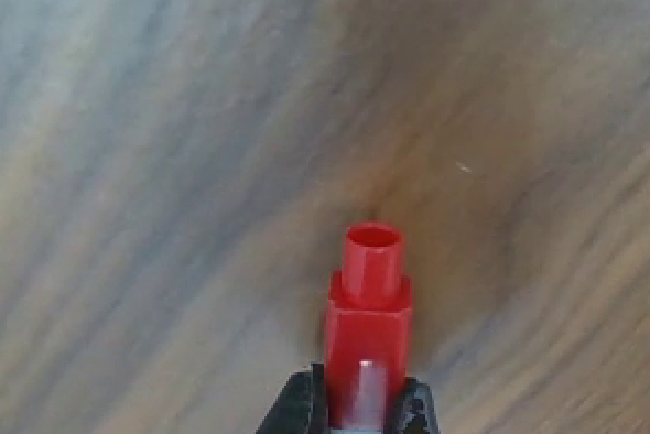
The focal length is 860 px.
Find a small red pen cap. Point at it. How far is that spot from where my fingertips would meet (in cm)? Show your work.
Where the fingertips would meet: at (360, 394), depth ≈ 14.8 cm
Small red pen cap: at (373, 294), depth ≈ 12.8 cm
Ahead = object depth - fingertip depth = 12.8 - 14.8 = -2.0 cm
Right of the fingertips ≈ 0.3 cm
Down from the fingertips ≈ -1.8 cm
Straight-line distance = √(ahead² + right² + down²) = √((-2.0)² + 0.3² + (-1.8)²) = 2.7 cm
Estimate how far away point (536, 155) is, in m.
0.131
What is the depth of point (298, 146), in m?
0.130
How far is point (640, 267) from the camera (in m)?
0.144
